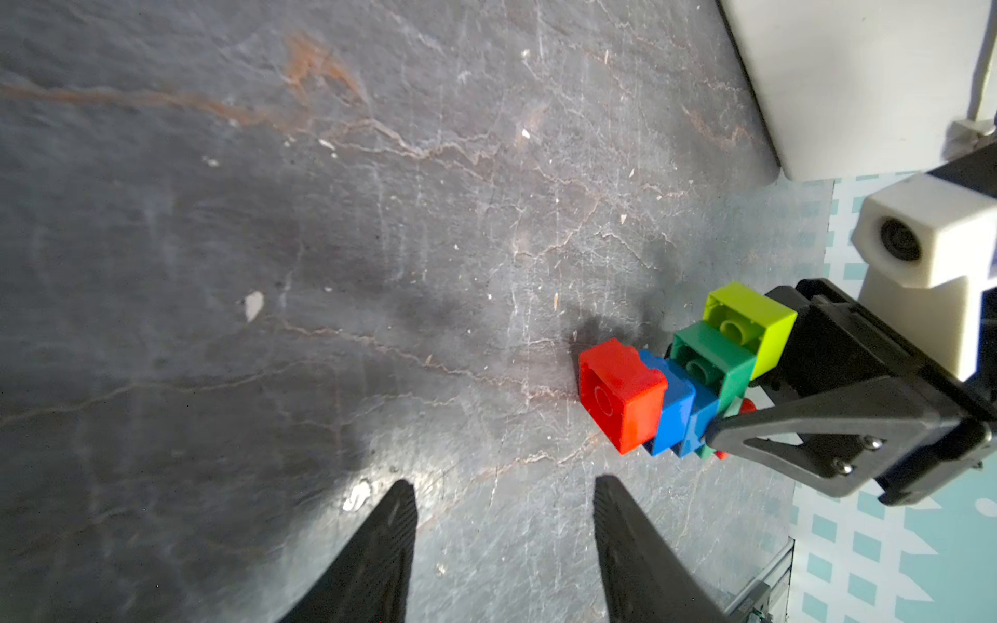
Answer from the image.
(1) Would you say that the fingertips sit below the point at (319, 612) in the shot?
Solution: no
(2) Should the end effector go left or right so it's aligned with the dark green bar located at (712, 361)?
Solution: right
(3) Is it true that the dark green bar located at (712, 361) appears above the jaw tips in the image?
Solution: yes
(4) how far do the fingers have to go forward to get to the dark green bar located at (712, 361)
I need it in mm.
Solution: 75
